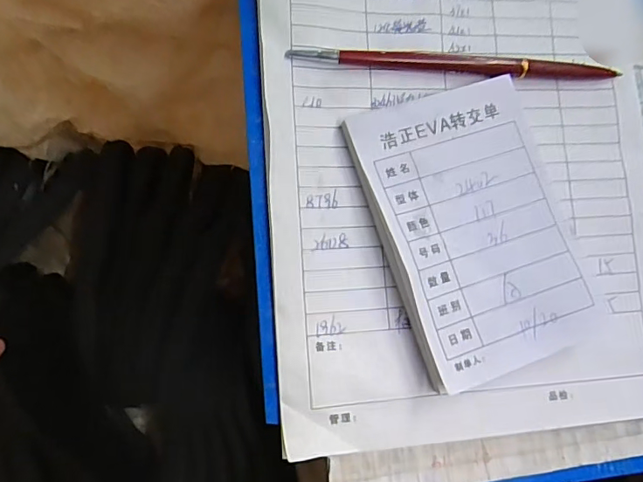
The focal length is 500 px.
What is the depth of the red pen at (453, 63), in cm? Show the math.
Opposite edges: (284, 52), (621, 75)
Actual span across the line of sight ≈ 16.1 cm
Apparent span = √((621 − 284)² + (75 − 52)²) = 338 px
Depth = focal length × actual span / apparent span = 500 × 16.1 / 338 = 23.8 cm
